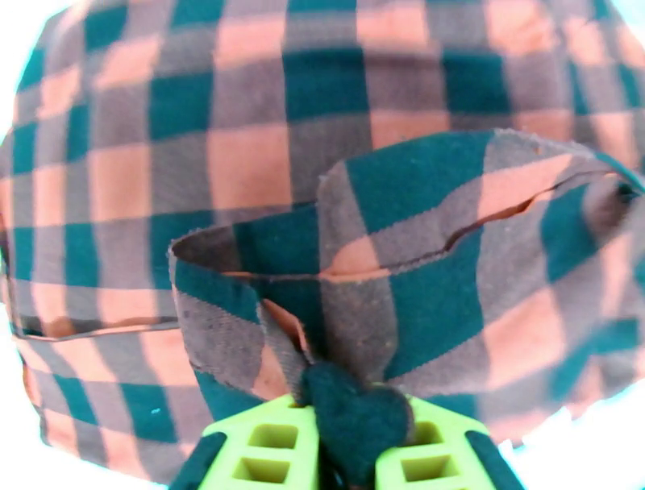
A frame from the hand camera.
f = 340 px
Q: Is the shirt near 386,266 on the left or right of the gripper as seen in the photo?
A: right
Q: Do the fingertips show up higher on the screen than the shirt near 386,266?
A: no
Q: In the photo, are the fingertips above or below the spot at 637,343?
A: below
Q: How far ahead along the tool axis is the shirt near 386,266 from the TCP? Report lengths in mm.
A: about 78mm
